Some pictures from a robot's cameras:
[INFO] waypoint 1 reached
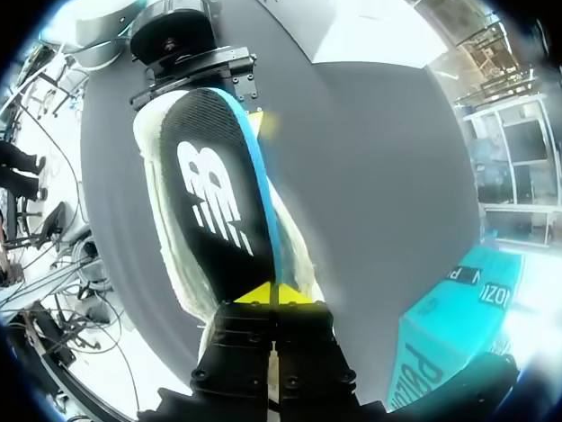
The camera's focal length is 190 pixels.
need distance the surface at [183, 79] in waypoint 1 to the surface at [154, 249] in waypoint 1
Approximately 0.181 metres.
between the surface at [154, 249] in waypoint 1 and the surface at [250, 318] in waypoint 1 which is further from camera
The surface at [154, 249] in waypoint 1 is deeper.
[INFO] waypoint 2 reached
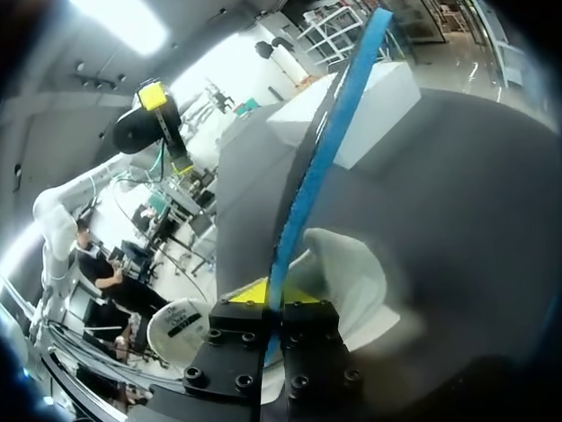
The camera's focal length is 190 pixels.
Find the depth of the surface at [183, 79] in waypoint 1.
Its depth is about 0.136 metres.
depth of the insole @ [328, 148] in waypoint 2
I'd estimate 0.061 metres.
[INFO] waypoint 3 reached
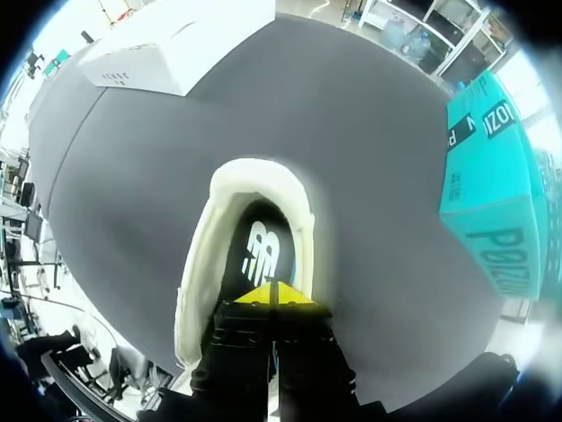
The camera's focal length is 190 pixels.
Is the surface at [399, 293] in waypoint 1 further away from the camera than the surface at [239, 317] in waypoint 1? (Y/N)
Y.
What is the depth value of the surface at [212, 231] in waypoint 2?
Close to 1.899 metres.
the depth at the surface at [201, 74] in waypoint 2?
Its depth is about 3.333 metres.
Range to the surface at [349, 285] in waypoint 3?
About 0.183 metres.
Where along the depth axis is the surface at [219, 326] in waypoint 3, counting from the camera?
Looks like 0.067 metres.
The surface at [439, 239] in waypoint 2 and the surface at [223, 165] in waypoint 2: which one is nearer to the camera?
The surface at [439, 239] in waypoint 2 sits closer.
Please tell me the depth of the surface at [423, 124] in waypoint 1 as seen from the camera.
That's 0.229 metres.
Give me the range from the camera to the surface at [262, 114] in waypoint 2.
It's 1.480 metres away.
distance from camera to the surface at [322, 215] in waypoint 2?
Roughly 0.300 metres.
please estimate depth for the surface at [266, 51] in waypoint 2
That's 3.289 metres.
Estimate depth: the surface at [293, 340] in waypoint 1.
About 0.065 metres from the camera.
